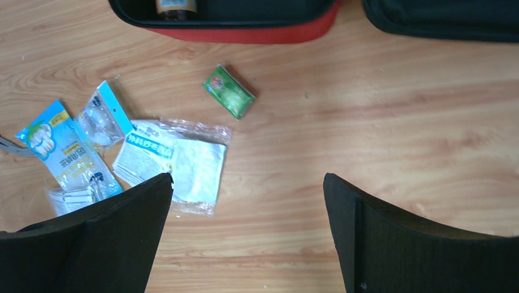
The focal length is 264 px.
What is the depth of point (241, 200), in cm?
36.1
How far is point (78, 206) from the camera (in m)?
0.392
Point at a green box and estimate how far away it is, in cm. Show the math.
Location: (229, 92)
Opposite edges: (210, 74), (247, 109)
Apparent span = sqrt((247 - 210)^2 + (109 - 74)^2) = 51 px
True span ≈ 6.1 cm
Depth = focal length * true span / apparent span = 264 * 6.1 / 51 = 31.6 cm
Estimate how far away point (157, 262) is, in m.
0.417
